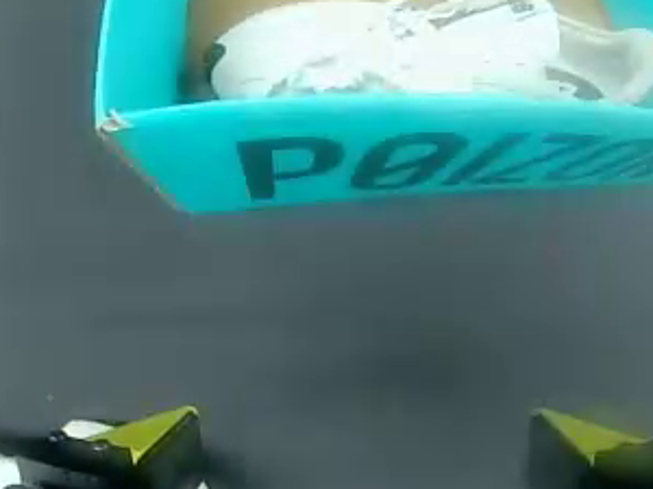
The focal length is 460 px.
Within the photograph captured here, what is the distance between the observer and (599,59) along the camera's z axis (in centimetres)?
26.1

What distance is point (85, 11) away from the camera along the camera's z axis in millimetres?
313

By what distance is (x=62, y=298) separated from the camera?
0.286 meters

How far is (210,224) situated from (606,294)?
309 millimetres

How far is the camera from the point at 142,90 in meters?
0.200

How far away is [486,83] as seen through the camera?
0.227 meters

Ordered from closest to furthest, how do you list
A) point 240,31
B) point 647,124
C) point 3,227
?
point 647,124
point 240,31
point 3,227

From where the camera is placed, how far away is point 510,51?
21.5 centimetres

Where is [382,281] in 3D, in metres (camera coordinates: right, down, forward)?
(0.037, 0.025, 0.307)

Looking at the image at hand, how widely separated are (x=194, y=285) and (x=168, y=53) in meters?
0.150

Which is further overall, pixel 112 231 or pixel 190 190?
pixel 112 231

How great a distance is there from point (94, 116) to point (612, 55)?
1.215 feet

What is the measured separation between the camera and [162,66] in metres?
0.241

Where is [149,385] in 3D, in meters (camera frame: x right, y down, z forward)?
(-0.121, 0.094, 0.285)

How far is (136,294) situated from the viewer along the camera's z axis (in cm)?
29.2

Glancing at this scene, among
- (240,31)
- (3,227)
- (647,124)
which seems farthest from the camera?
(3,227)

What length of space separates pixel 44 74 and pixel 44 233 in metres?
0.130

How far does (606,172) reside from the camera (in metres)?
0.282

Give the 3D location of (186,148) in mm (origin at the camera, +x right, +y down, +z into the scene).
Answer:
(-58, -39, 181)

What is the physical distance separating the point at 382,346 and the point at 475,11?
0.219 metres

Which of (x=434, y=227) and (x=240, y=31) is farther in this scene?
(x=434, y=227)

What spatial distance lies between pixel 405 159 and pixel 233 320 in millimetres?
153

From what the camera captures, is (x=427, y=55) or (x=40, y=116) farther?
(x=40, y=116)
